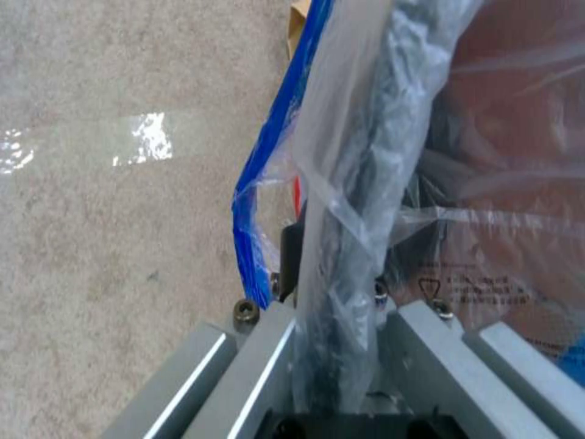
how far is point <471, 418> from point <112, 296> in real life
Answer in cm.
39.9
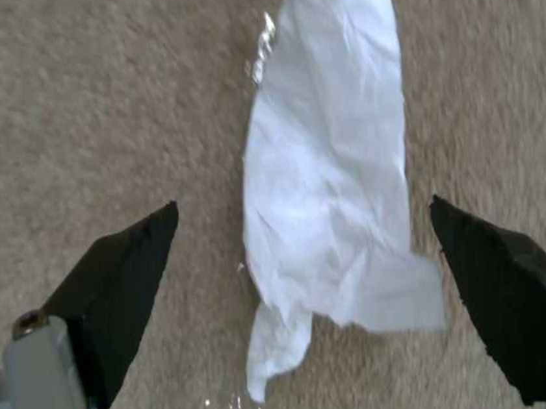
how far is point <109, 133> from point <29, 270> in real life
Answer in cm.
5.5
